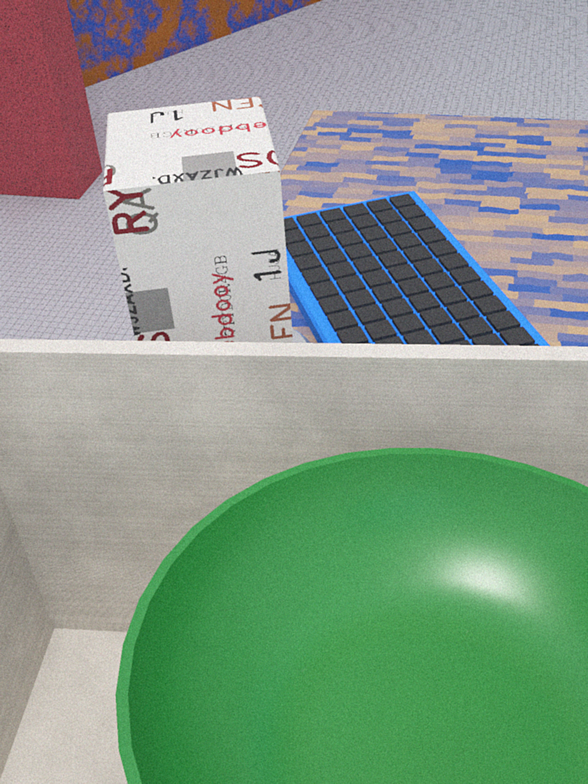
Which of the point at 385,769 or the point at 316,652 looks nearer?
the point at 385,769

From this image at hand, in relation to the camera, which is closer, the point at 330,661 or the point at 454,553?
the point at 330,661

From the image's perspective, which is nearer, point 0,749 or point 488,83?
point 0,749

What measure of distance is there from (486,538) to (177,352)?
0.404 ft

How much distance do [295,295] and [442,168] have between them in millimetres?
234

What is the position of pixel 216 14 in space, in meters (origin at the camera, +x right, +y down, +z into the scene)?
(-0.284, -1.376, 3.356)

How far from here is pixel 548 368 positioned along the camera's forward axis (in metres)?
0.311

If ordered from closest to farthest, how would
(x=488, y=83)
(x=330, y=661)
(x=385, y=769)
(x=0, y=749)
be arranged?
(x=385, y=769)
(x=330, y=661)
(x=0, y=749)
(x=488, y=83)

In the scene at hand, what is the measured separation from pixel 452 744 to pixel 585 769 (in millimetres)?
35

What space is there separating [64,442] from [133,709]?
155 mm

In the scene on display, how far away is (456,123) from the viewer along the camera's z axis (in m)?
0.853

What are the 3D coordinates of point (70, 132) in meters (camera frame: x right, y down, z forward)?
(-0.584, -0.676, 2.398)

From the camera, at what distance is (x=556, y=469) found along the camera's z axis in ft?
1.116

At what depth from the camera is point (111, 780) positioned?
380 millimetres

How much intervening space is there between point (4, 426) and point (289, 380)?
4.55 inches

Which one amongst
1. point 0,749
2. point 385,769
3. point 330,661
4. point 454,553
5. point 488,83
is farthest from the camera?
point 488,83

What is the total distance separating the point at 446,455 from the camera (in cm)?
29.7

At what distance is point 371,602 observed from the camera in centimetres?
28.8

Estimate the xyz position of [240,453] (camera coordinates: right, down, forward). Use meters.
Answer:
(-0.021, 0.024, 0.352)

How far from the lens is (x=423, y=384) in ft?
1.052

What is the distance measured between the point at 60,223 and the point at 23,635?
83.60 inches

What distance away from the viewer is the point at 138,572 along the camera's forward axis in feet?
1.329

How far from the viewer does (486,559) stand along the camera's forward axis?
29.4 centimetres
